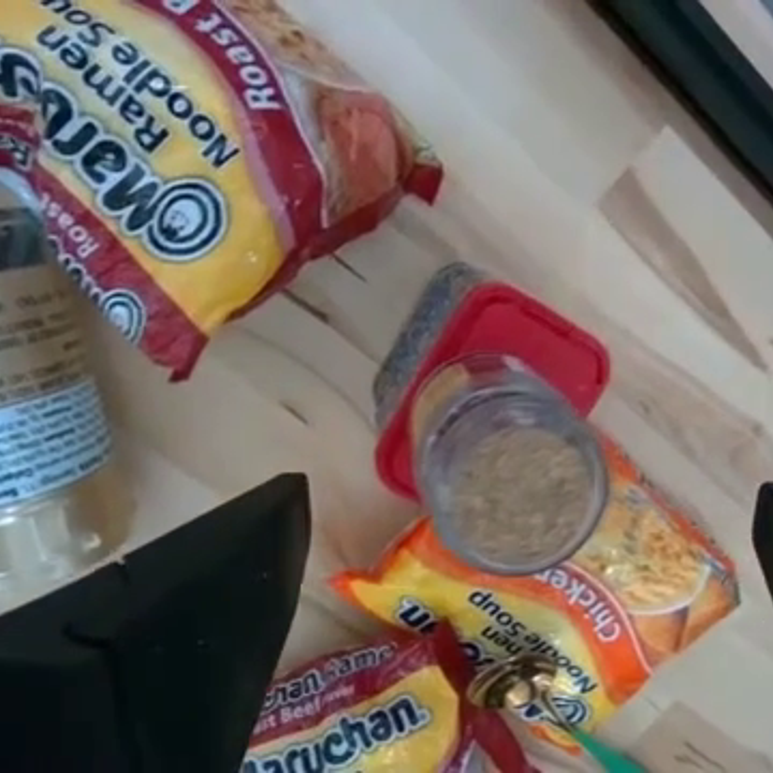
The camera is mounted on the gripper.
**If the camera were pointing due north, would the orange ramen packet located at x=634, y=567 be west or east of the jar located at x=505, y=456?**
east

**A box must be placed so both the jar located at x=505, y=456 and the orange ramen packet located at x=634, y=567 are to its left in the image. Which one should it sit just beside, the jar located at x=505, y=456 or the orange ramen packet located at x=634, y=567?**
the orange ramen packet

